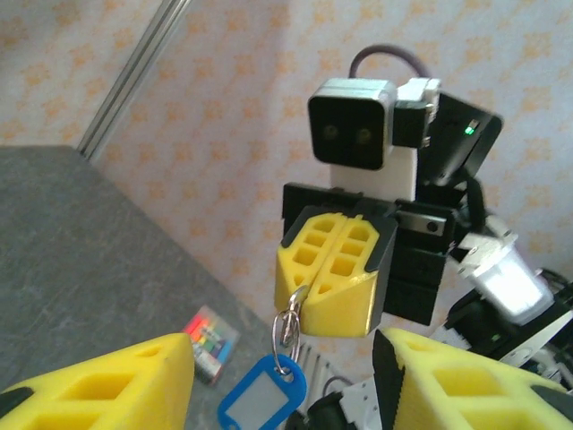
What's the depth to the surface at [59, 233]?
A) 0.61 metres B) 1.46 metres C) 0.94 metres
A) 0.61 metres

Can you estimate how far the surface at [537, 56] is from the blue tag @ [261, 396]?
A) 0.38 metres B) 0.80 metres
B) 0.80 metres

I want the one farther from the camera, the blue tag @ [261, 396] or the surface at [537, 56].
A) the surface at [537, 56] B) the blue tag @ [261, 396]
A) the surface at [537, 56]

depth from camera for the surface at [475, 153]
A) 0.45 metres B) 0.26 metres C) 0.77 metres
B) 0.26 metres

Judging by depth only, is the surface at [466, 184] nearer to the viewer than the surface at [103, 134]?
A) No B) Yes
B) Yes

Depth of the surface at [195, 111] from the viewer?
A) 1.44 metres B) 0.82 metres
B) 0.82 metres

